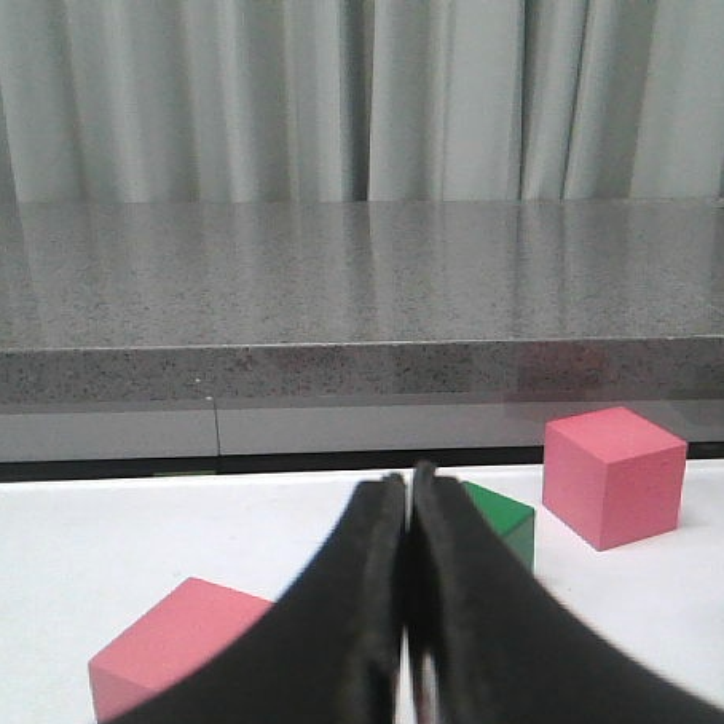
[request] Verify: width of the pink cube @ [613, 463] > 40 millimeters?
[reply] yep
